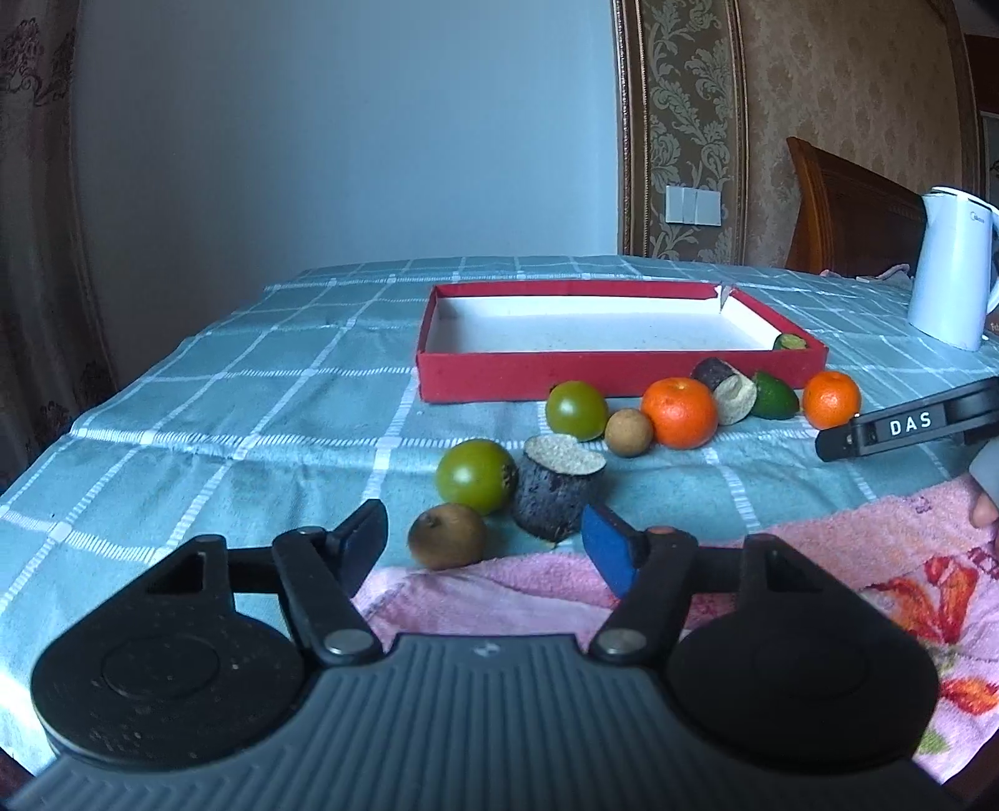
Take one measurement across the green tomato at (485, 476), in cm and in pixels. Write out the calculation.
True span ≈ 3.3 cm
Edges: (440, 461), (514, 487)
Span in pixels = √((514 - 440)² + (487 - 461)²) = 78 px
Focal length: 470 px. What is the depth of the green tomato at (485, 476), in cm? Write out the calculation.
Distance from the camera = focal length · true span / span in pixels = 470 · 3.3 / 78 = 19.9 cm
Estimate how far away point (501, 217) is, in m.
0.955
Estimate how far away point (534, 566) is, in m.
0.155
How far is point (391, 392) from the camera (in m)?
0.318
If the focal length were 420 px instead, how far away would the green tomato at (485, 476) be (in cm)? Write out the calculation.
Distance from the camera = focal length · true span / span in pixels = 420 · 3.3 / 78 = 17.8 cm
